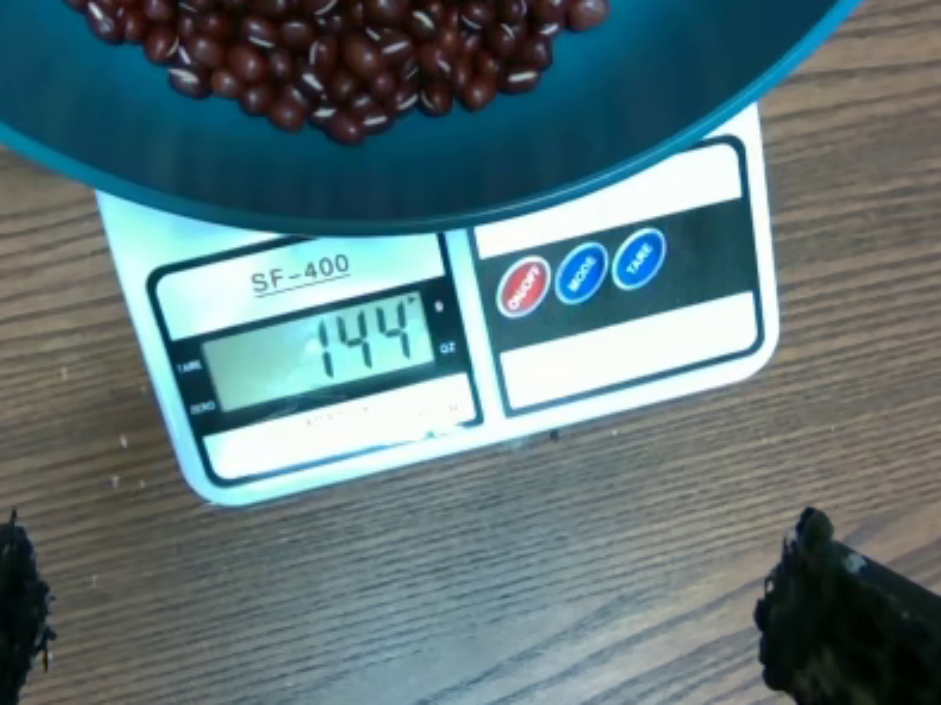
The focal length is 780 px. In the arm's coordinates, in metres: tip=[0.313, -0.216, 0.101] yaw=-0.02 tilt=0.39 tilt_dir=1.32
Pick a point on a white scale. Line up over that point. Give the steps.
White scale: at (358, 356)
Going straight down, the gripper lands at: (384, 408)
Gap right in the image ≈ -0.006 m
Gap up in the image ≈ 0.014 m
Image right, in the arm's axes = (cos(yaw), sin(yaw)) = (cos(-0.02), sin(-0.02)) = (1.000, -0.020)
Image up, in the arm's axes = (-sin(yaw), cos(yaw)) = (0.020, 1.000)
Move = gap right × image right + gap up × image up = -0.006 × (1.000, -0.020) + 0.014 × (0.020, 1.000) = (-0.006, 0.014) m
New position = tip + move = (0.313, -0.216) + (-0.006, 0.014) = (0.307, -0.202) m
Length of the move = √((-0.006)² + 0.014²) = 0.015 m
Already lined up (within 0.02 m)? 0.015 < 0.02, so yes
